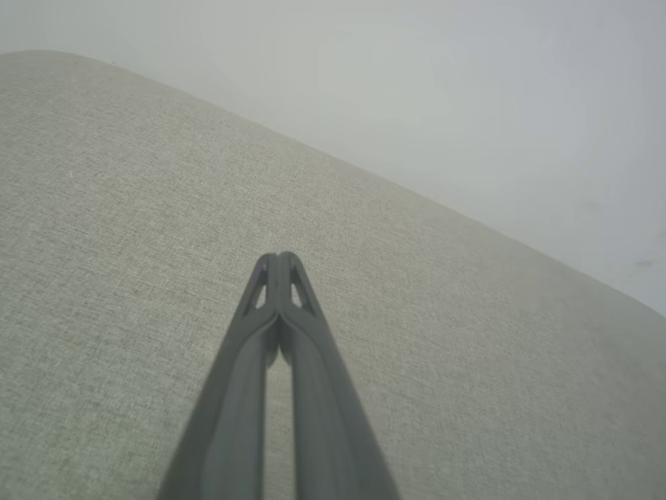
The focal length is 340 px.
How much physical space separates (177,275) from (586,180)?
0.74 metres

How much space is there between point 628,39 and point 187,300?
0.71 metres

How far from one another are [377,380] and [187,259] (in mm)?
141

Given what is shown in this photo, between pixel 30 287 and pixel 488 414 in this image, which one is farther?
pixel 488 414

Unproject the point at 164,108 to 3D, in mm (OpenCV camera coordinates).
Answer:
(-185, -156, 349)

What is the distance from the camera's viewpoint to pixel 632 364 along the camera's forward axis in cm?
38.0

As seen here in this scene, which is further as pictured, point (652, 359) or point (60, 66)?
point (652, 359)

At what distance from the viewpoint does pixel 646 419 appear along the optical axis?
0.32 m

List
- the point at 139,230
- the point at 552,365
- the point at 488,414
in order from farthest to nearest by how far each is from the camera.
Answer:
the point at 552,365 > the point at 488,414 > the point at 139,230

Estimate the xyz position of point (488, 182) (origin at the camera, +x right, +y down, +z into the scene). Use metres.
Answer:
(0.288, -0.128, 0.669)

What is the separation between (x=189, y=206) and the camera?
24.3cm

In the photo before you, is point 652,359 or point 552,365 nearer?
point 552,365

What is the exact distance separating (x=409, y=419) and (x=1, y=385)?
0.677 feet

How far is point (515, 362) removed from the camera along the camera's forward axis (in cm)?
28.9

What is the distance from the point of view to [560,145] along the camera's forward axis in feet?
2.05

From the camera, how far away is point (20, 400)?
0.12 meters

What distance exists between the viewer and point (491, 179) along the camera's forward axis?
0.67 metres

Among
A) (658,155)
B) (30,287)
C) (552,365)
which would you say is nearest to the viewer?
(30,287)

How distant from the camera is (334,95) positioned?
0.57 metres

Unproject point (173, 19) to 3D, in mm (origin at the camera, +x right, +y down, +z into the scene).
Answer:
(-256, -375, 504)

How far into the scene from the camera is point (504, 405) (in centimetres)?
25.0

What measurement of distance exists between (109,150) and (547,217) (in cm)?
75.5

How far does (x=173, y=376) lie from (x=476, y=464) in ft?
0.60
